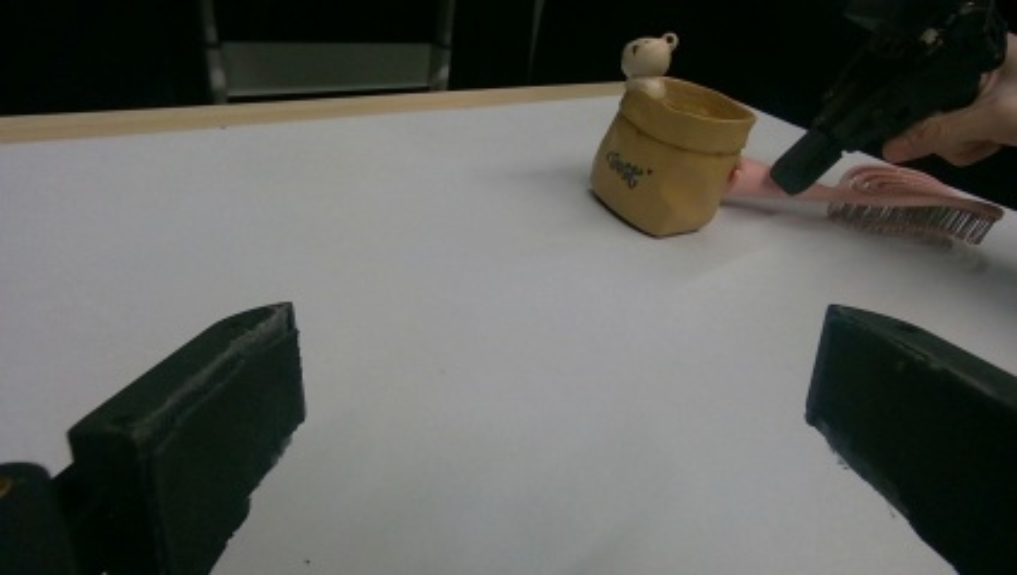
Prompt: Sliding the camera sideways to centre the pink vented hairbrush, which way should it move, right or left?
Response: Right

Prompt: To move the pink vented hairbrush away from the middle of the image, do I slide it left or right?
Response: Right

